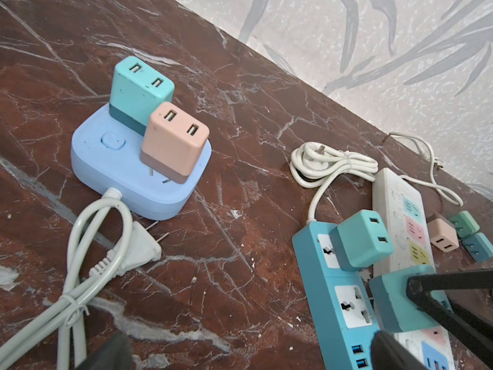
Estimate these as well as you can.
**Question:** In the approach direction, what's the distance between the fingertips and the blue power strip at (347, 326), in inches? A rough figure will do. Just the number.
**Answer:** 4

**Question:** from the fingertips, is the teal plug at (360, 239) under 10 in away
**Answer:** yes

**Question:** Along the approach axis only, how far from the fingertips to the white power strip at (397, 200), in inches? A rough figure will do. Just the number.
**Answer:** 11

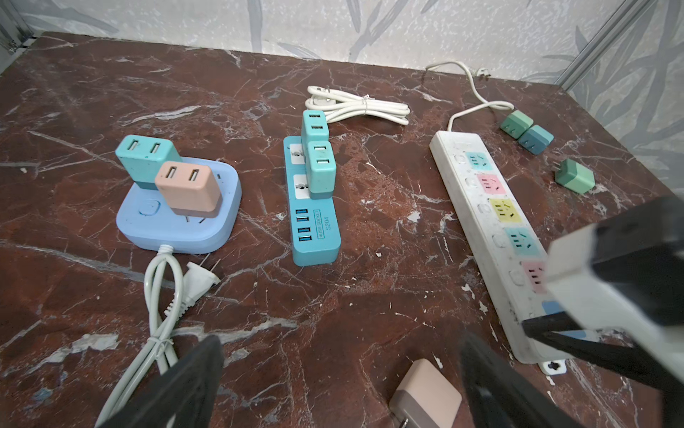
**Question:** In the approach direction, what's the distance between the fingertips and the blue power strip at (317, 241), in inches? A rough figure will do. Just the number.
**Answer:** 6

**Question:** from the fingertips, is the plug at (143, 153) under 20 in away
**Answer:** yes

